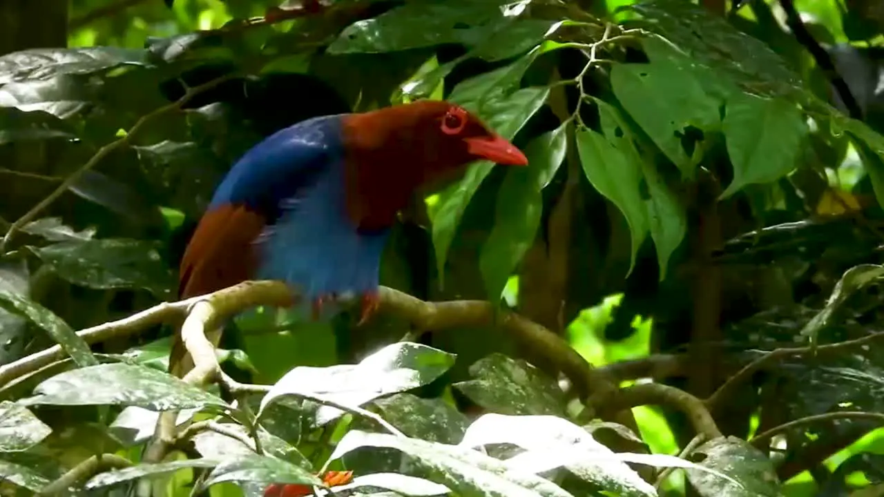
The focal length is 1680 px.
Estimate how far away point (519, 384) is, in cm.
127.8
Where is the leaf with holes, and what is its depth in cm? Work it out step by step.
Location: (120, 389)
Opposite edges: (21, 400), (226, 403)
Span in the image = √((226 - 21)² + (403 - 400)²) = 205 px
True span ≈ 11.2 cm
Distance = focal length × true span / span in the image = 1680 × 11.2 / 205 = 91.8 cm
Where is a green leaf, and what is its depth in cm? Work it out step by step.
Location: (456, 467)
Opposite edges: (341, 439), (571, 495)
Span in the image = √((571 - 341)² + (495 - 439)²) = 237 px
True span ≈ 12.9 cm
Distance = focal length × true span / span in the image = 1680 × 12.9 / 237 = 91.4 cm
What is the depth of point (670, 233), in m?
1.303
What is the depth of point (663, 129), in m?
1.285
